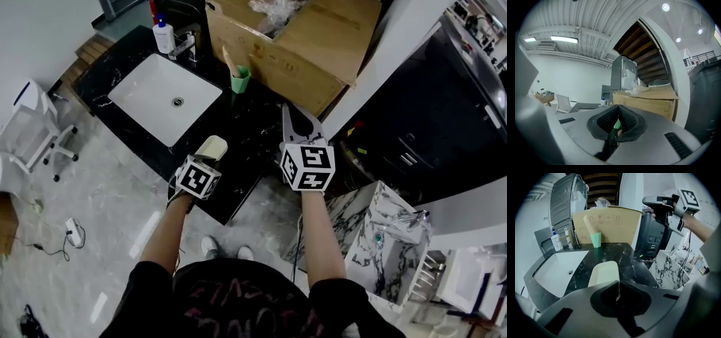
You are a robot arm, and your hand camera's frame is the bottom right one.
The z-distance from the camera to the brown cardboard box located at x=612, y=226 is 0.317 m.
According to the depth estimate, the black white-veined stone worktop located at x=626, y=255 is 0.265 m from the camera.
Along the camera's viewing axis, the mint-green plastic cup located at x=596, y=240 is 0.288 m out.
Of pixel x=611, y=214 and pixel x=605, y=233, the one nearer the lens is pixel x=611, y=214.
